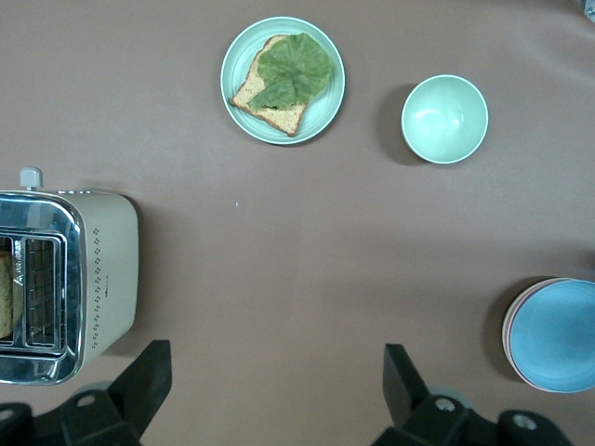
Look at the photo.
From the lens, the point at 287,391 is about 25.5 in away.
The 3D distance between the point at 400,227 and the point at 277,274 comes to 8.9 in.
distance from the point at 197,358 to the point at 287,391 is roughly 6.8 in
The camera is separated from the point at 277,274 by 24.6 in.
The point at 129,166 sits 23.8 in from the camera.
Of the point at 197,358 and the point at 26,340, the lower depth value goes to the point at 26,340.
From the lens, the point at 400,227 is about 24.4 in away.
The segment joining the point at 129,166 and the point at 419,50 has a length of 20.5 in.
